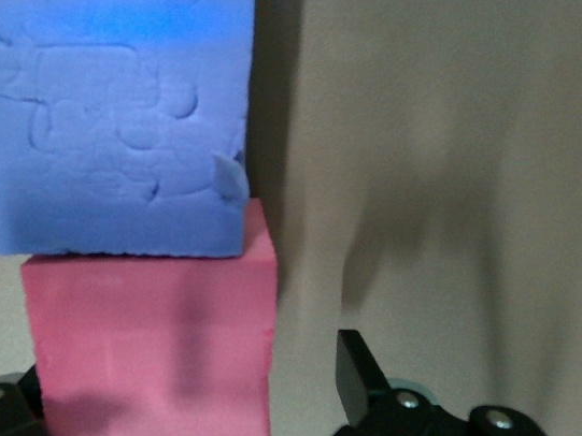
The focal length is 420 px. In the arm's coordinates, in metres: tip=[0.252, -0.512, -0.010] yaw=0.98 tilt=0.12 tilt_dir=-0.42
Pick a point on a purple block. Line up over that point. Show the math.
Purple block: pixel (110, 114)
Going straight down, the gripper lands at: (214, 349)
Offset right in the picture ≈ -0.017 m
Offset up in the picture ≈ 0.092 m
Picture right, in the arm's axes = (cos(yaw), sin(yaw)) = (cos(0.98), sin(0.98)) = (0.557, 0.830)
Picture up, in the arm's axes = (-sin(yaw), cos(yaw)) = (-0.830, 0.557)
Move = offset right × picture right + offset up × picture up = -0.017 × (0.557, 0.830) + 0.092 × (-0.830, 0.557) = (-0.086, 0.037) m
Target = tip + move = (0.252, -0.512) + (-0.086, 0.037) = (0.166, -0.475) m
Length of the move = √((-0.086)² + 0.037²) = 0.094 m
Lined up to begin with (within 0.02 m)? 0.094 ≥ 0.02, so no
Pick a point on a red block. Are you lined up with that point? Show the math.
Red block: pixel (153, 339)
Going straight down, the gripper lands at: (214, 349)
Offset right in the picture ≈ -0.011 m
Offset up in the picture ≈ 0.040 m
Picture right, in the arm's axes = (cos(yaw), sin(yaw)) = (cos(0.98), sin(0.98)) = (0.557, 0.830)
Picture up, in the arm's axes = (-sin(yaw), cos(yaw)) = (-0.830, 0.557)
Move = offset right × picture right + offset up × picture up = -0.011 × (0.557, 0.830) + 0.040 × (-0.830, 0.557) = (-0.039, 0.013) m
Target = tip + move = (0.252, -0.512) + (-0.039, 0.013) = (0.213, -0.499) m
Length of the move = √((-0.039)² + 0.013²) = 0.041 m
Lined up (within 0.02 m)? 0.041 ≥ 0.02, so no
